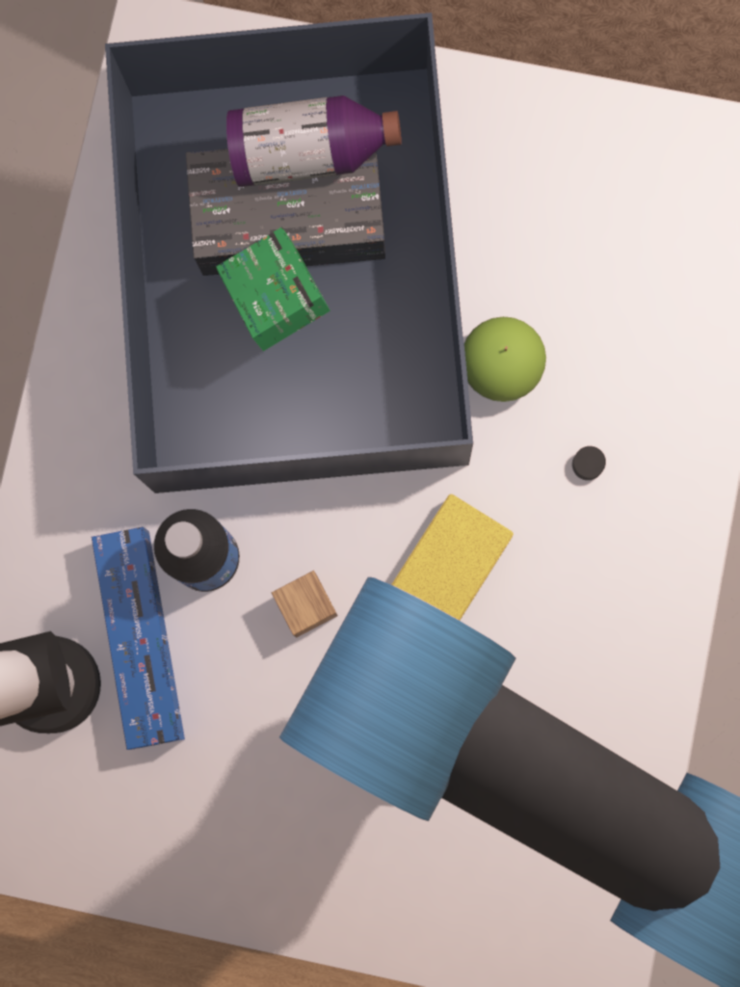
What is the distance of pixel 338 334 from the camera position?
1.553 meters

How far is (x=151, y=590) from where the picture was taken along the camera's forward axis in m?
1.489

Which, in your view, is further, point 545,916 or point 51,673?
point 545,916

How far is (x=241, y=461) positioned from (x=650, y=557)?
1.309 feet

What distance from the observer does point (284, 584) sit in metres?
1.523

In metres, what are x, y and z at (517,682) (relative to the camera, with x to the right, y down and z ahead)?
(0.138, 0.176, 1.504)

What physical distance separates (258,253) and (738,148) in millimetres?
485

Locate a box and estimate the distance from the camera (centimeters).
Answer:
(138, 638), 148.3 centimeters

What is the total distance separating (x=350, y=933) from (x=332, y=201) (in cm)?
67.3

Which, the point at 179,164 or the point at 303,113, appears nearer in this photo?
the point at 303,113

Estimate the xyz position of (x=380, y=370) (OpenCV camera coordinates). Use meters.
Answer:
(0.010, -0.118, 1.547)

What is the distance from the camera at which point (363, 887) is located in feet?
4.859

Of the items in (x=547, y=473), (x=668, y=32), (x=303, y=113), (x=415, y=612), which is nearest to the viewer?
(x=415, y=612)

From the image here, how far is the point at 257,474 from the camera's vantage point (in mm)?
1481

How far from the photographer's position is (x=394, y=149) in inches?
62.11

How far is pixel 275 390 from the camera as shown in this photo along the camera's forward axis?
1547 mm

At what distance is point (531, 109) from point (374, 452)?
1.339 feet

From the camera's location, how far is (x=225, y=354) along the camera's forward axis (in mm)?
1553
